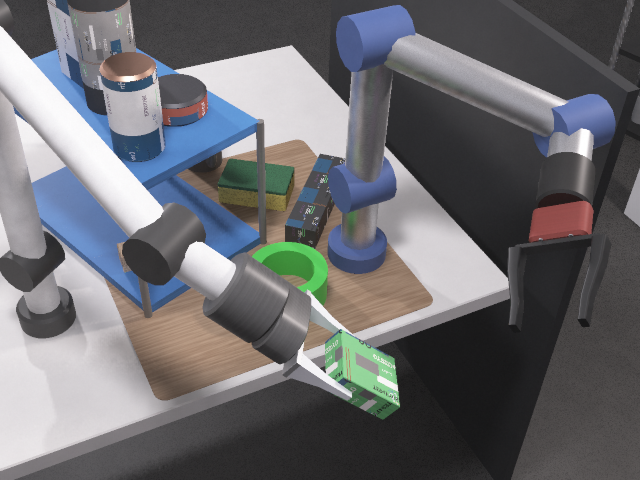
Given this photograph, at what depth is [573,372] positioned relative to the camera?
6.068 ft

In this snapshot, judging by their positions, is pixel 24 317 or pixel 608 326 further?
pixel 608 326

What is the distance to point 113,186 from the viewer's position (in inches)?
30.73

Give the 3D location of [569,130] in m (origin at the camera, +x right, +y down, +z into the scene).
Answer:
(0.295, -0.129, 0.967)

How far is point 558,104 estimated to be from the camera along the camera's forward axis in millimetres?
984

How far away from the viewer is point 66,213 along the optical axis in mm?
1264

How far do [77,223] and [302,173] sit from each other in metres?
0.38

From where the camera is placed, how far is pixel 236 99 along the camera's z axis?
155.0 centimetres

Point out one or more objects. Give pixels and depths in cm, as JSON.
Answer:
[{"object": "can", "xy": [182, 99], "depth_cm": 107.3}]

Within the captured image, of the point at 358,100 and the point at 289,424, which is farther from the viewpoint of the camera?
the point at 289,424

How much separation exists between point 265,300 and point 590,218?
376mm

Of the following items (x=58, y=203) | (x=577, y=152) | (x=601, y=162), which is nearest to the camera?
(x=577, y=152)

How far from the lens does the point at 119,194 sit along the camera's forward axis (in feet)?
2.56

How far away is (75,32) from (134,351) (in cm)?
41.8

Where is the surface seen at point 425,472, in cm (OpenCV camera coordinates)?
(21.2, 46.8, 164.6)

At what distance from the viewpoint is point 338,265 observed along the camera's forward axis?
1.20 m

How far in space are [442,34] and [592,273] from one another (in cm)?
64.3

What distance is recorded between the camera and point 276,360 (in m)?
0.81
